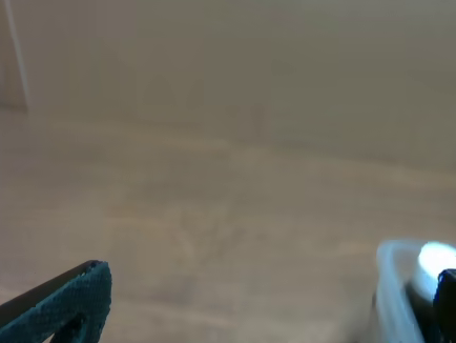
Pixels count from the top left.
Are the gripper fingertips closer than 10 cm to the white cap at (442, 259)?
Answer:
Nope
